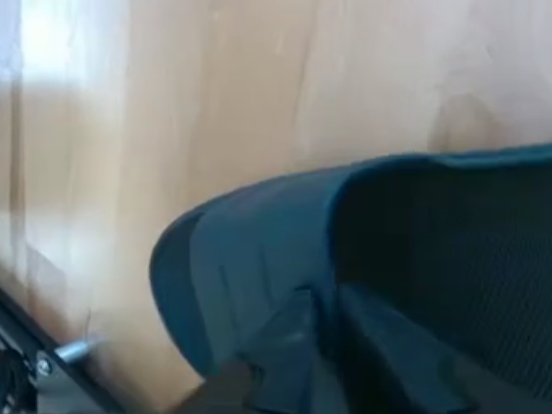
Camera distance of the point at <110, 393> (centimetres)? 26.1 cm
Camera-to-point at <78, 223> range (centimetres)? 24.7 cm
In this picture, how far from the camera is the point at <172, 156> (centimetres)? 20.2 cm
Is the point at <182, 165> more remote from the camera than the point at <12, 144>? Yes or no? no
